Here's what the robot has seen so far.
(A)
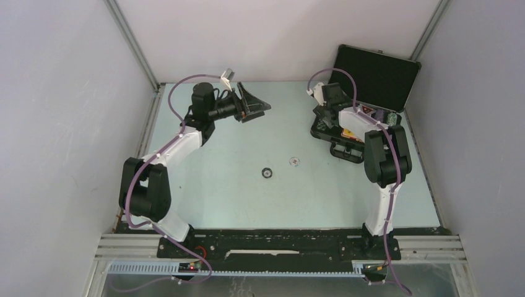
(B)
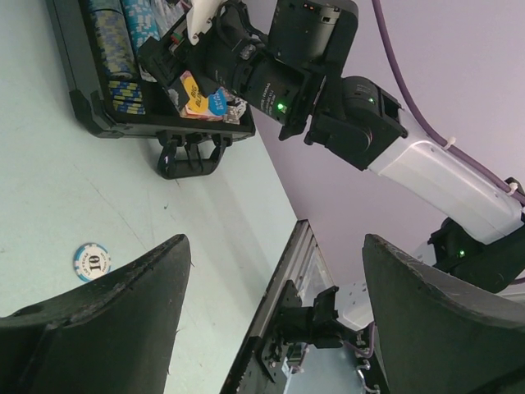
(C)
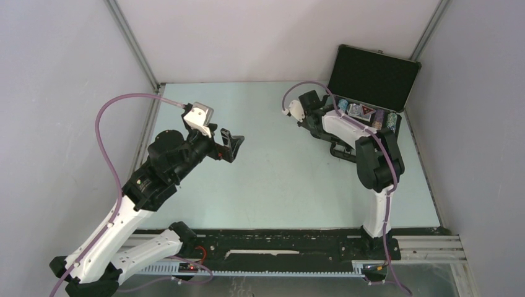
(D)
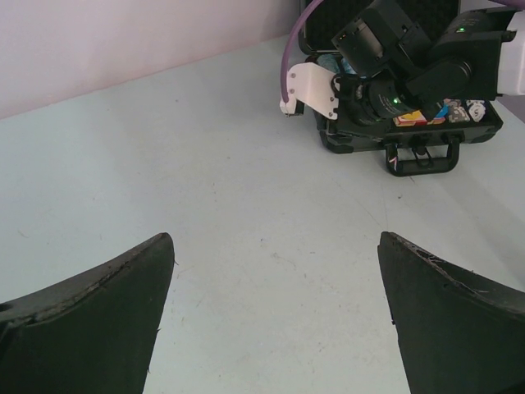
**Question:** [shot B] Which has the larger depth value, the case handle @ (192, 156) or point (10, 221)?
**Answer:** The case handle @ (192, 156)

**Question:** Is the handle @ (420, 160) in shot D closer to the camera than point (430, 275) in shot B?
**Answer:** No

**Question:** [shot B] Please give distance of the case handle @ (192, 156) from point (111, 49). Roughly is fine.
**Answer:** 0.18 m

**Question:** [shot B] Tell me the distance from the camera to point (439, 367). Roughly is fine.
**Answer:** 0.08 m

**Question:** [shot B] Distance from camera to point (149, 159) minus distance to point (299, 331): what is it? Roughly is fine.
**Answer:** -0.16 m

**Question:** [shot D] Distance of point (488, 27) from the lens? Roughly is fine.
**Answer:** 0.30 m

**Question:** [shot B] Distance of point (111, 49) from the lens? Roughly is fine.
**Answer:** 0.38 m

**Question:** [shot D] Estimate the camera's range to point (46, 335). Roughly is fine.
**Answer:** 0.07 m

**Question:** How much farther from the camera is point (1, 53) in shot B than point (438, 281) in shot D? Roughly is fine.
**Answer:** 0.25 m

